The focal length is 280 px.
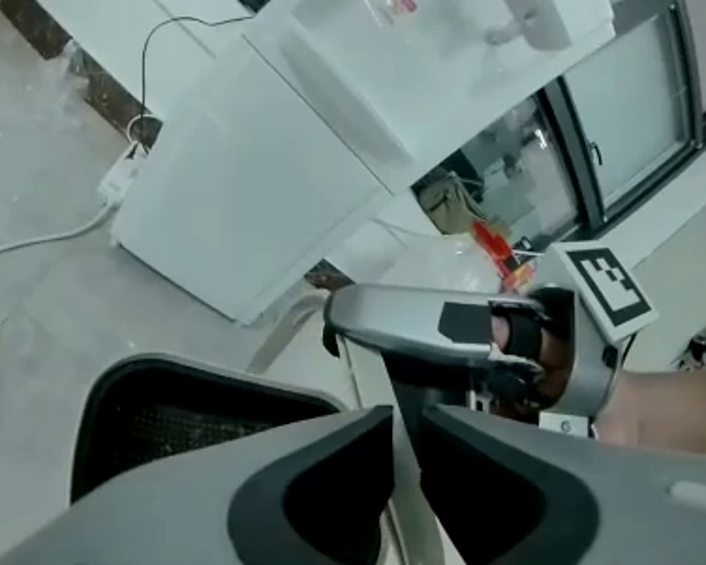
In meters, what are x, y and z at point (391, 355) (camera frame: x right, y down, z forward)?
(0.018, 0.035, 0.134)

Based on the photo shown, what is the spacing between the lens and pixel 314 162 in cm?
36.4

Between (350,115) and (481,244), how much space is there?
44.0cm

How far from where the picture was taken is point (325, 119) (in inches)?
12.93

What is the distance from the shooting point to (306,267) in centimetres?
47.1

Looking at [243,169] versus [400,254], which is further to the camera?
[400,254]

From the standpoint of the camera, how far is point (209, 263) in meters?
0.458

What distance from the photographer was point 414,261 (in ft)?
2.242

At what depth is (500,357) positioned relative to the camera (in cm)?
11.7

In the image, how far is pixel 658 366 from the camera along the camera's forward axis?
26.85 inches

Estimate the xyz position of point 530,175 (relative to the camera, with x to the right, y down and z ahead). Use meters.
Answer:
(0.790, -0.490, 1.069)

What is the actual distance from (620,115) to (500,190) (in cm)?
68.6

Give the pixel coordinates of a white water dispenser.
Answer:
[427,0]

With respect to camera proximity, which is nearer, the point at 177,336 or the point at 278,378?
the point at 177,336

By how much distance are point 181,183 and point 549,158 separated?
1339mm

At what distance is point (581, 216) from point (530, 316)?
1505 millimetres

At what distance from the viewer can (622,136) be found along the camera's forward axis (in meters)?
0.850

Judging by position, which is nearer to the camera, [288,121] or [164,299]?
[288,121]
